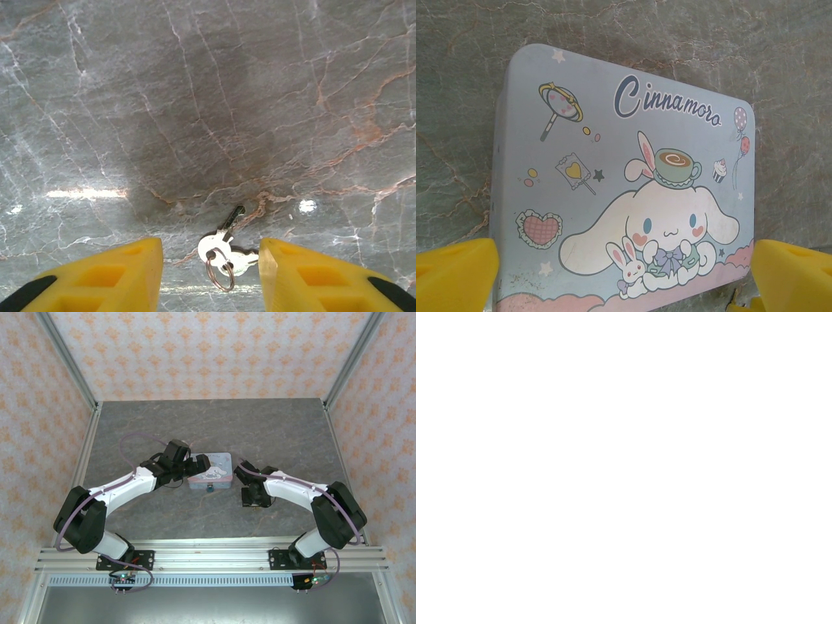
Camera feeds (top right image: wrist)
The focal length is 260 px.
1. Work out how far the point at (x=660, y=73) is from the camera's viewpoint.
About 24.3 cm
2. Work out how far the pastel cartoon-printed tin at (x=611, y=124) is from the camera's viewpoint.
About 12.5 cm
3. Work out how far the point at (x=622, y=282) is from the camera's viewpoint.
About 12.7 cm
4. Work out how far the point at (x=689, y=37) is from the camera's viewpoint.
About 26.6 cm
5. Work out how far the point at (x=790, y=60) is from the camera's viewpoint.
About 38.2 cm
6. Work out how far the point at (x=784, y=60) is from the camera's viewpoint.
About 37.2 cm
